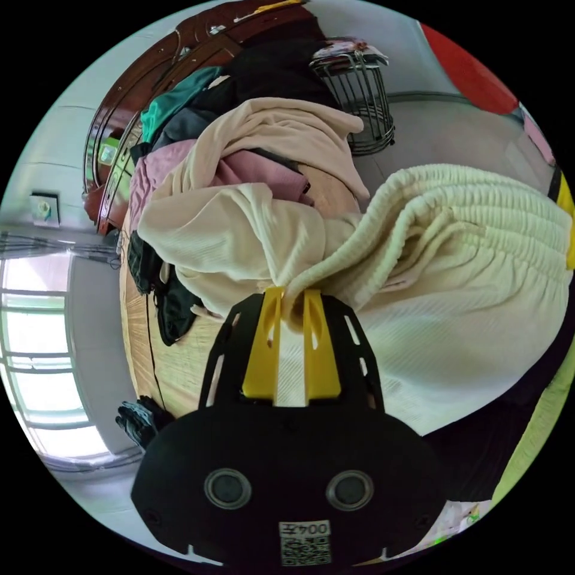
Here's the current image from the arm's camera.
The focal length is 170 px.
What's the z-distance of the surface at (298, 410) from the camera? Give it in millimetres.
About 50 mm.
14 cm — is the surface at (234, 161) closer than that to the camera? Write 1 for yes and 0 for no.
0
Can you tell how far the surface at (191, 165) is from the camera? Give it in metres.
Its depth is about 0.241 m.
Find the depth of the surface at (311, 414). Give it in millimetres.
Roughly 49 mm.
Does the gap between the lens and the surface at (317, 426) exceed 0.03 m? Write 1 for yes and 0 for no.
1
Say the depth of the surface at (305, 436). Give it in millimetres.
Maybe 43 mm.
